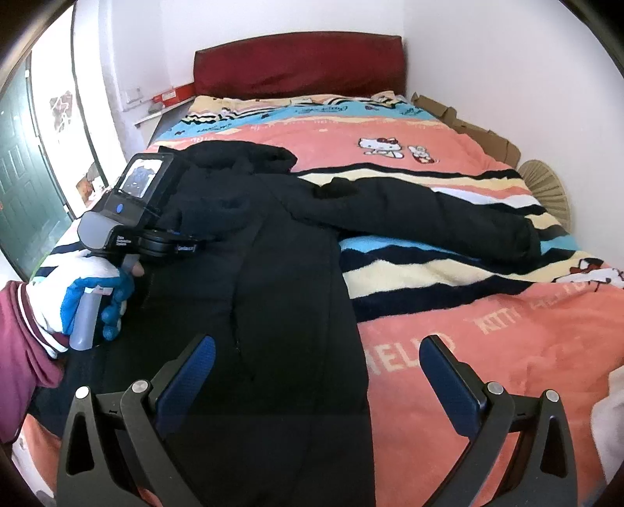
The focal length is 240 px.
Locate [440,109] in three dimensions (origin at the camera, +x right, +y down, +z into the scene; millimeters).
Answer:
(644, -806, 936)

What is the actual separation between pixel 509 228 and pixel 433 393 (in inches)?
13.30

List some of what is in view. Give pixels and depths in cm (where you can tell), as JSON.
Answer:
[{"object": "large black padded jacket", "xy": [281, 273], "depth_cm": 27.5}, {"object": "dark red headboard", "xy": [300, 64], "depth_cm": 117.4}, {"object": "green door", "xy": [23, 187]}, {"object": "woven fan", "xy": [546, 191]}]

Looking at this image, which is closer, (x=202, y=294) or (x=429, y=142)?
(x=202, y=294)

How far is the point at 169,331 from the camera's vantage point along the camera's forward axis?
0.203 meters

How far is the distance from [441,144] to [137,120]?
5.623 feet

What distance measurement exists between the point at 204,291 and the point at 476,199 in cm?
56.1

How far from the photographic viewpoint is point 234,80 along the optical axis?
1202 millimetres

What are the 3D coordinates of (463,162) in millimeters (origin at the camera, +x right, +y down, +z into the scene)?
(477, -330, 619)

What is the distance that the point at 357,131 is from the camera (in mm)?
816

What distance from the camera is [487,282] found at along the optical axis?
10.58 inches

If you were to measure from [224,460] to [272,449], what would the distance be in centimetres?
3.5

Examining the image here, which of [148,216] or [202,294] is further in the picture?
[202,294]

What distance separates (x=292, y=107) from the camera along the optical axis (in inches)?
43.96

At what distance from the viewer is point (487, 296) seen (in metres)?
0.263

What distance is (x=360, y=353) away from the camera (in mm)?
189

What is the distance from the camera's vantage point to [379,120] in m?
0.923

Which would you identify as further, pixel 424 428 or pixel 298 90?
pixel 298 90
